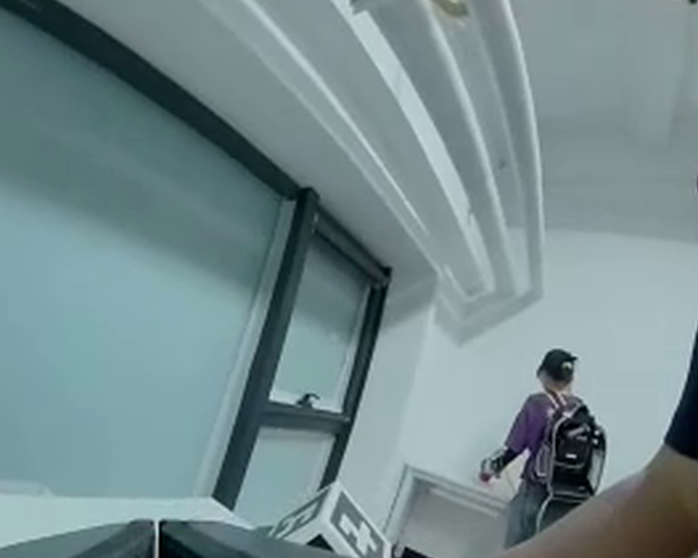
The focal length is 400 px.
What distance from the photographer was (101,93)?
3.021 feet

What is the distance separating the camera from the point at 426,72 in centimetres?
128.4

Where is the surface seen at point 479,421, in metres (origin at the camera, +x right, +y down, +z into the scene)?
(0.996, 0.994, 3.021)

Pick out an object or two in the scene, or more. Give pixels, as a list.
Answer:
- person (538, 432)

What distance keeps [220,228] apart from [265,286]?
32.9 cm

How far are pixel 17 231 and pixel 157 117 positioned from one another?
0.58 metres

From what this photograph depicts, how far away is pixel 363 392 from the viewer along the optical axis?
2.36 meters

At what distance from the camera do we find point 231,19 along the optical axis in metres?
0.90

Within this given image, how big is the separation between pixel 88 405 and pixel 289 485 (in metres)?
1.36

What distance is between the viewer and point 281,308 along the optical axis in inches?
62.22

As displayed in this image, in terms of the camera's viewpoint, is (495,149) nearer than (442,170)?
No

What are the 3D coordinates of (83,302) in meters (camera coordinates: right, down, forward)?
(-0.691, 0.053, 0.897)

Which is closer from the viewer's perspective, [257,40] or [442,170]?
[257,40]

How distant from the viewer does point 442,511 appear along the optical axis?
100.19 inches

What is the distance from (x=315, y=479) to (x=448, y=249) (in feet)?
5.18

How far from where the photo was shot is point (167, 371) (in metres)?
1.19

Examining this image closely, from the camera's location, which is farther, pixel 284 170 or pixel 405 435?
pixel 405 435

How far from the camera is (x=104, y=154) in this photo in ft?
3.08
